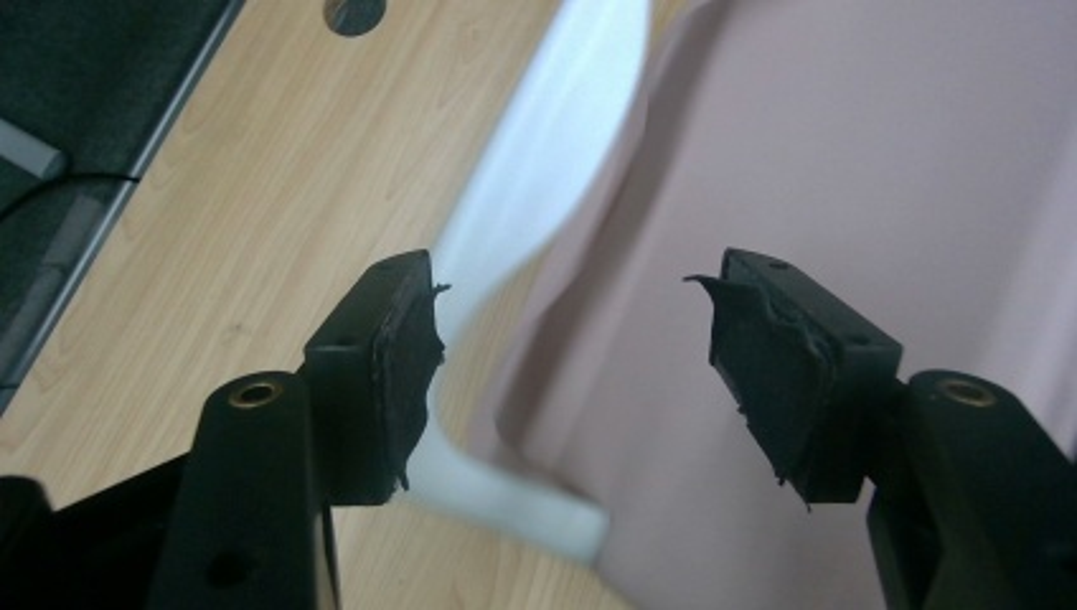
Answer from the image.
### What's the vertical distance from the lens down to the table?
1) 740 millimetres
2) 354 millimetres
2

